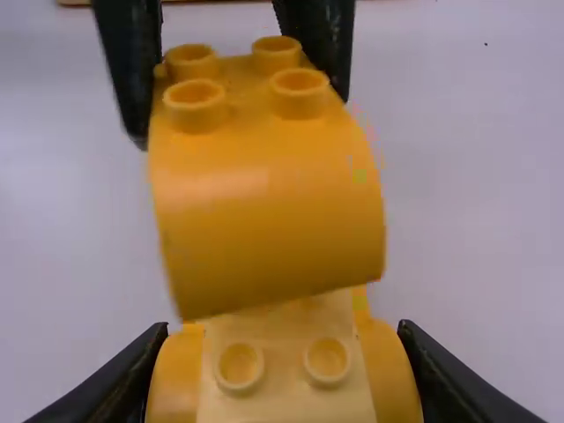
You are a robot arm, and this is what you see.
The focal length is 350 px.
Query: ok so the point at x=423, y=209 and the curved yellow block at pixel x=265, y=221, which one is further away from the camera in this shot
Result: point at x=423, y=209
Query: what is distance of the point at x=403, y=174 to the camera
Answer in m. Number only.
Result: 0.160
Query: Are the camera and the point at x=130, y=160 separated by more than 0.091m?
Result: yep
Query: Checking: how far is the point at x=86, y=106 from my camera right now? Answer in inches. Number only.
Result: 7.9
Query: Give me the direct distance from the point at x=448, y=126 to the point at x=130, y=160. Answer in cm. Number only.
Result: 16.6
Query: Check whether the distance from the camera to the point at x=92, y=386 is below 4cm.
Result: nope
